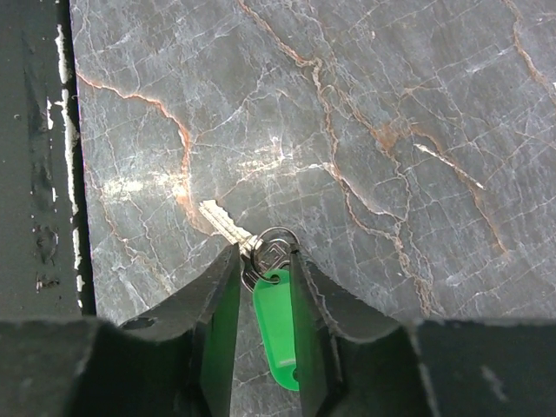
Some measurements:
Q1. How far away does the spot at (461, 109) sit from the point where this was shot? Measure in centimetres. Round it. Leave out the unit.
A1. 16

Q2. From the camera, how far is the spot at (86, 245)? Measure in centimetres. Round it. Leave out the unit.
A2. 16

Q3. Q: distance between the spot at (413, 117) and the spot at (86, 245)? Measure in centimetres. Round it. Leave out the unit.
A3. 15

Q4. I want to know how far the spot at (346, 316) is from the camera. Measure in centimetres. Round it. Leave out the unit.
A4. 8

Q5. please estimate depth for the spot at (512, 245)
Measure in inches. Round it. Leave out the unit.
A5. 6

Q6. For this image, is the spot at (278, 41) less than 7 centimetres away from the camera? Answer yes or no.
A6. No.

